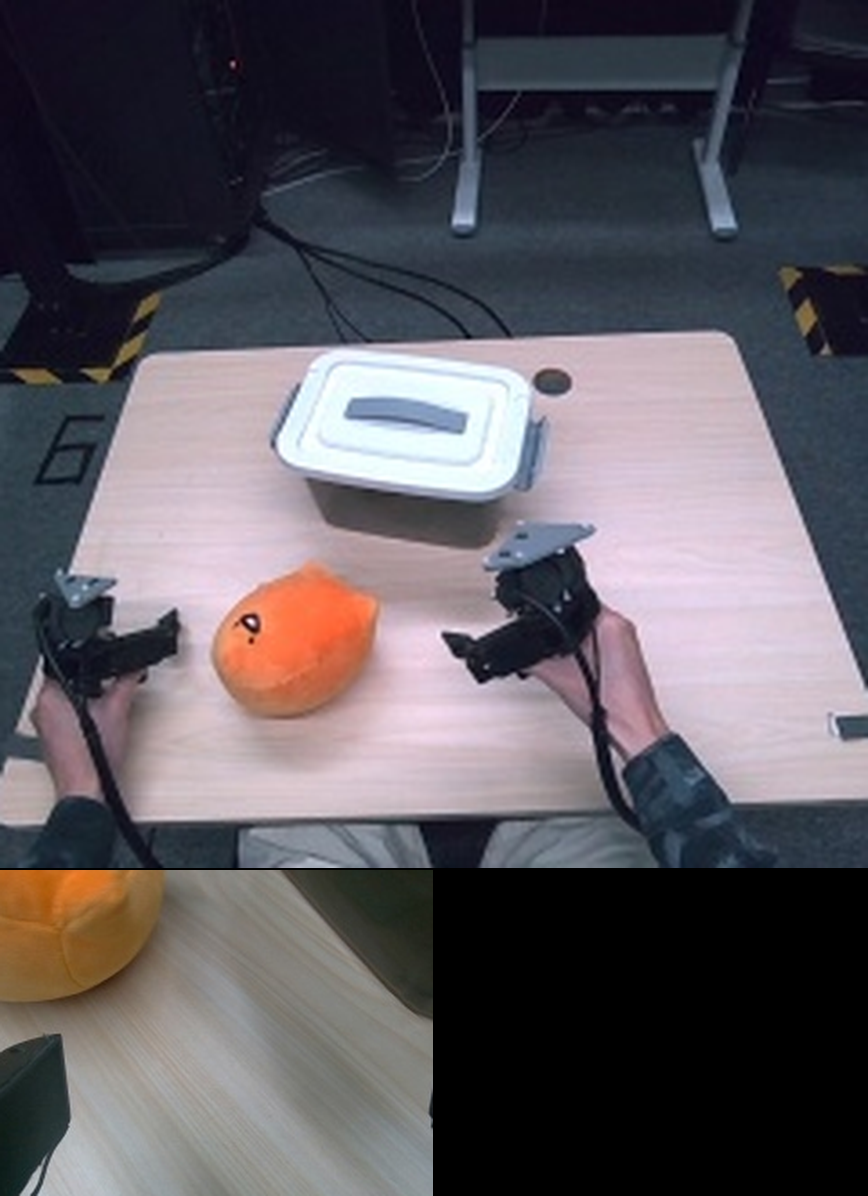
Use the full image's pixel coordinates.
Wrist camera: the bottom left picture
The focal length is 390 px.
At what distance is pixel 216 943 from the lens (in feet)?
0.788

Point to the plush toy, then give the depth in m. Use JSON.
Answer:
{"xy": [4, 905], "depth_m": 0.145}

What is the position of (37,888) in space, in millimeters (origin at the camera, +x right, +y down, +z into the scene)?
(-68, -54, 145)

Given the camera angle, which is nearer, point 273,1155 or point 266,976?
point 273,1155

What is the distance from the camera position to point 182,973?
231 millimetres

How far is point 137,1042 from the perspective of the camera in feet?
0.692

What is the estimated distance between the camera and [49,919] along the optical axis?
15.0 centimetres

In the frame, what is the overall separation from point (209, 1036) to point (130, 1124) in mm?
60

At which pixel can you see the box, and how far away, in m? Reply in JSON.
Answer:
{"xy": [417, 905], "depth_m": 0.167}

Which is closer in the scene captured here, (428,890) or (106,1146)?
(428,890)

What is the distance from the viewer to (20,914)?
0.147 metres

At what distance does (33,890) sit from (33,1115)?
0.104 metres

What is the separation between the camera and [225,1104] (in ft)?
0.631

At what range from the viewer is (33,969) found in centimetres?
16.5

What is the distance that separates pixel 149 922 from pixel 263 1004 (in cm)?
7.5

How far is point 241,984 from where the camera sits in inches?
8.86

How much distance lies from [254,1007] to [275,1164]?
0.273 feet

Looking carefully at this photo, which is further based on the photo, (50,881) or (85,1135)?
(85,1135)

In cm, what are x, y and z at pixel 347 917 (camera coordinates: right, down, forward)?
(7.4, -6.5, 21.8)
